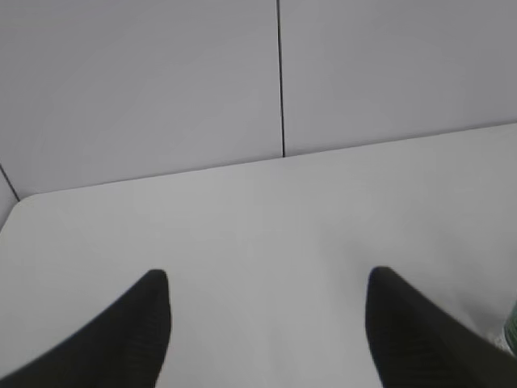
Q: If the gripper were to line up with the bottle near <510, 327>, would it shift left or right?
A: right
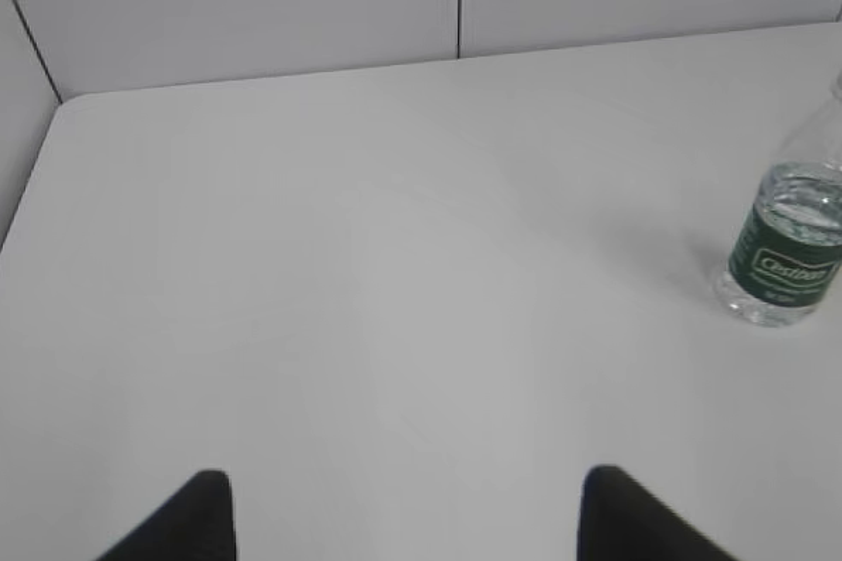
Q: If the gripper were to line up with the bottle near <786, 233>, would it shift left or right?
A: right
